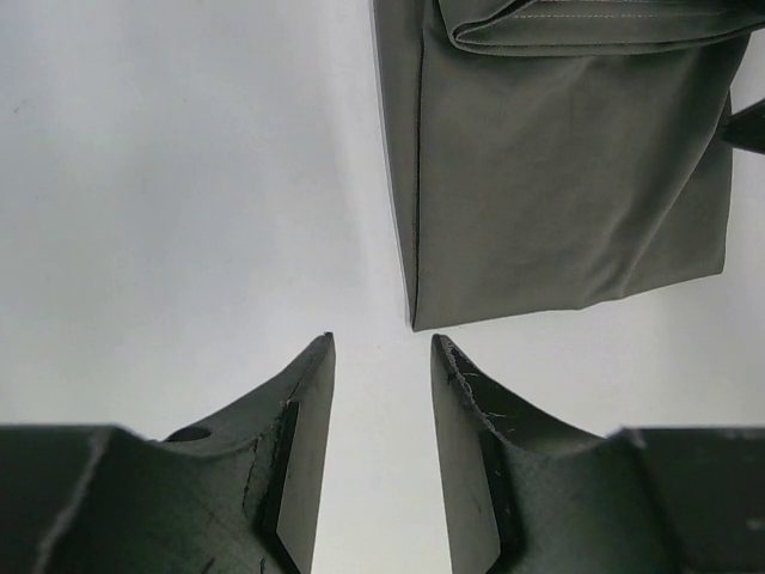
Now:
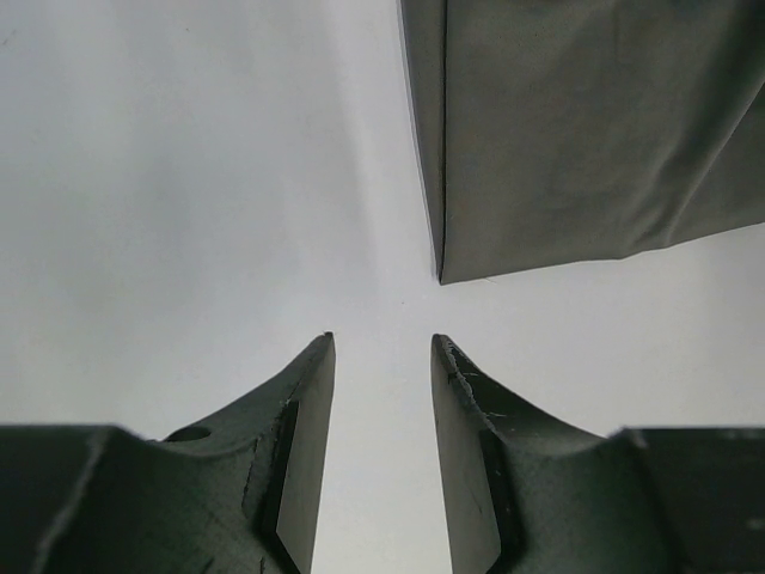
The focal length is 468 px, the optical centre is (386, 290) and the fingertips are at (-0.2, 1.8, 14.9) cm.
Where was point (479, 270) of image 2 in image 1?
[450, 319]
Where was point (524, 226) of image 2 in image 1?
[491, 279]
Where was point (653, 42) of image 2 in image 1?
[604, 120]
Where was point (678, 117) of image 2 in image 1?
[628, 185]
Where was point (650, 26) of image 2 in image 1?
[602, 106]
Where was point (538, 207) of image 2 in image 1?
[504, 263]
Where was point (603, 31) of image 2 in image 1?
[560, 110]
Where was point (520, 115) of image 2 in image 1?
[487, 182]
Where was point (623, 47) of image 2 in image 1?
[578, 123]
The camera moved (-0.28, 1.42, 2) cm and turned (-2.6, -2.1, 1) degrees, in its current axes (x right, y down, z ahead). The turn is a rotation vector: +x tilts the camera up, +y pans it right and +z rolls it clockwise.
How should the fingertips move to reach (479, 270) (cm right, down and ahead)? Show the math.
In image 1: (450, 319)
Lens distortion: small
With the camera's turn undone = (450, 319) rotated by (2.6, 2.1, -1) degrees = (468, 297)
Disparity in y = 297 − 270 = 27 px
Pixels from centre = 297 − 290 = 7 px
Depth = (focal length × move down − pixels from centre × move ahead) ÷ disparity = (468 × 1.42 − 7 × 2) ÷ 27 = (664.56 − 14) ÷ 27 = 650.56 ÷ 27 = 24.1 cm
Right of the camera = (x − centre x) × depth ÷ focal length = (479 − 386) × 24.1 ÷ 468 = 4.8 cm
Down from the camera = (y − centre y) × depth ÷ focal length = (270 − 290) × 24.1 ÷ 468 = -1.0 cm
From the fingertips = (right, down, depth) − fingertips = (4.8, -1.0, 24.1) − (-0.2, 1.8, 14.9) = (5.0, -2.8, 9.2) cm
Is that point where the fingertips would close? no
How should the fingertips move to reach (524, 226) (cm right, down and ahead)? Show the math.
In image 1: (491, 279)
Lens distortion: small
With the camera's turn undone = (491, 279) rotated by (2.6, 2.1, -1) degrees = (509, 256)
Disparity in y = 256 − 226 = 30 px
Pixels from centre = 256 − 290 = -34 px
Depth = (focal length × move down − pixels from centre × move ahead) ÷ disparity = (468 × 1.42 − (-34) × 2) ÷ 30 = (664.56 − (-68)) ÷ 30 = 732.56 ÷ 30 = 24.4 cm
Right of the camera = (x − centre x) × depth ÷ focal length = (524 − 386) × 24.4 ÷ 468 = 7.2 cm
Down from the camera = (y − centre y) × depth ÷ focal length = (226 − 290) × 24.4 ÷ 468 = -3.3 cm
From the fingertips = (right, down, depth) − fingertips = (7.2, -3.3, 24.4) − (-0.2, 1.8, 14.9) = (7.4, -5.1, 9.5) cm
Is that point where the fingertips would close? no
